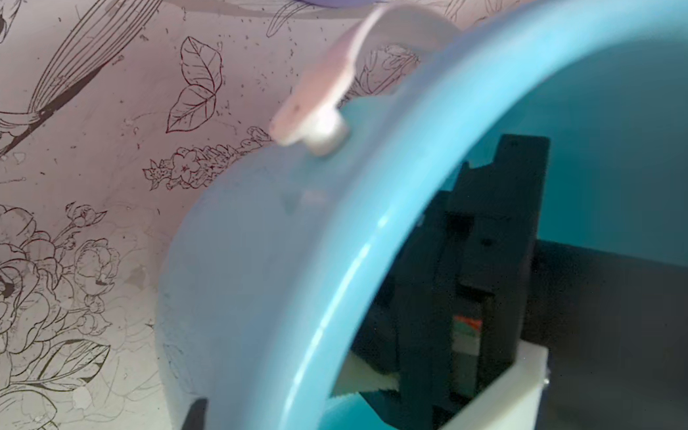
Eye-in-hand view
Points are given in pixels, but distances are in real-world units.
pixel (86, 405) to pixel (461, 239) dist: 0.238 m.
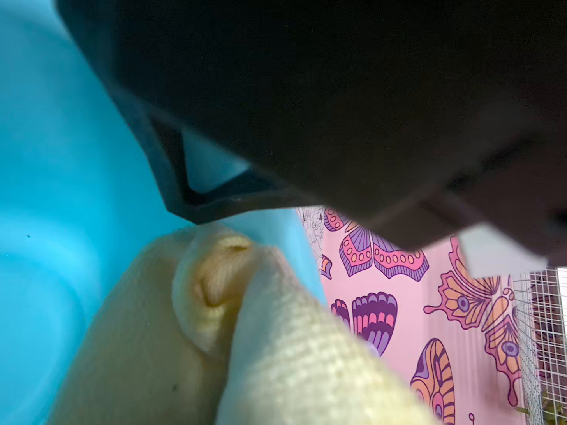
pixel (531, 406) to pixel (404, 275) dist: 0.231 m.
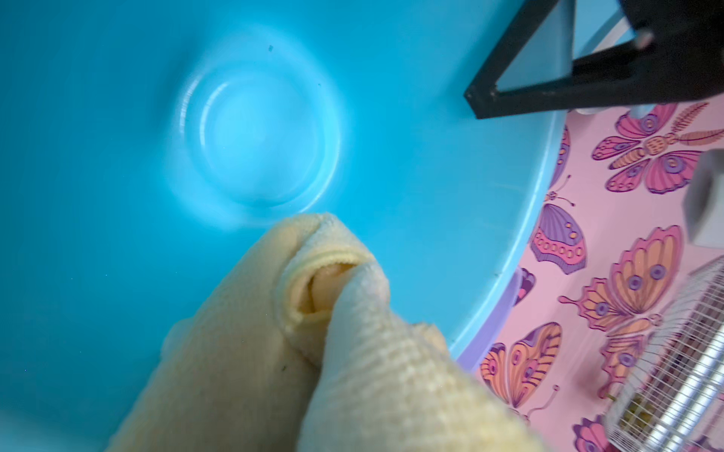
pixel (558, 407) to pixel (368, 163) dist: 0.620 m.
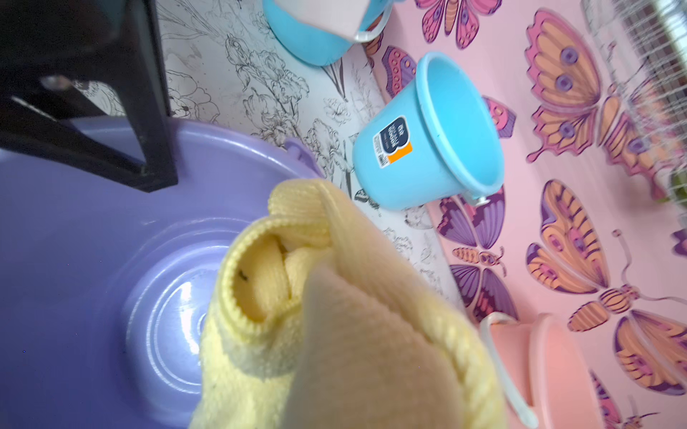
pixel (446, 33) to pixel (267, 119) dist: 0.404 m.
